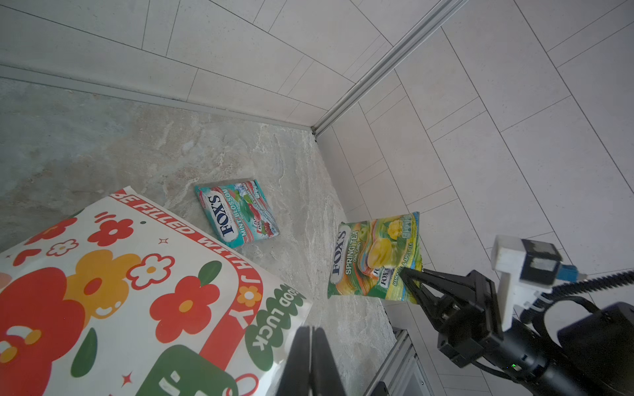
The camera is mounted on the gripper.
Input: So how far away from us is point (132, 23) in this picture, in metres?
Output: I'd say 0.350 m.
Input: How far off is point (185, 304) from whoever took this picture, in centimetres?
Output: Roughly 17.0 cm from the viewpoint.
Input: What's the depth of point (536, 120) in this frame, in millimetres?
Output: About 479 mm from the camera.
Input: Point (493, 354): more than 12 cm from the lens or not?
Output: yes
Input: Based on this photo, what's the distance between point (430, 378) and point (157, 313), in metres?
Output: Around 0.840 m.
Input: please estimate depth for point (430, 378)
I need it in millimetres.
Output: Around 691 mm.
